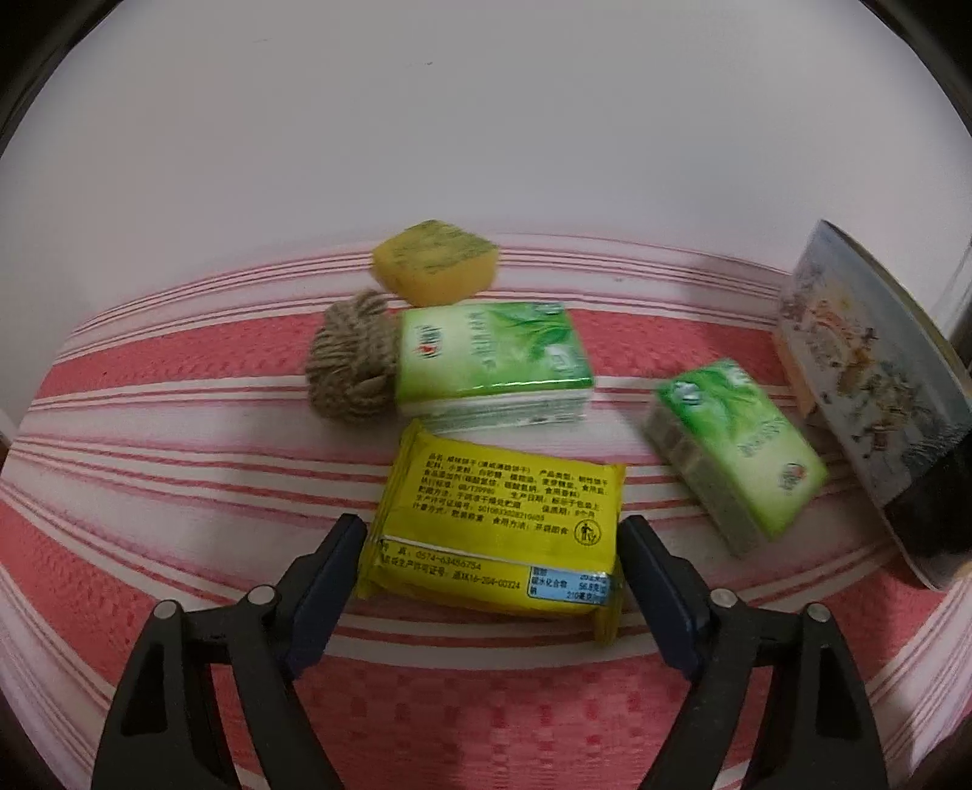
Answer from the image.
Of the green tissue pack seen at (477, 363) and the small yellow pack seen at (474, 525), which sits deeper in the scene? The green tissue pack.
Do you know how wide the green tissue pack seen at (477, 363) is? Approx. 7.1 cm.
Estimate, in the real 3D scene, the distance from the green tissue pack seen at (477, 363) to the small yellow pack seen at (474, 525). Approx. 6.0 cm.
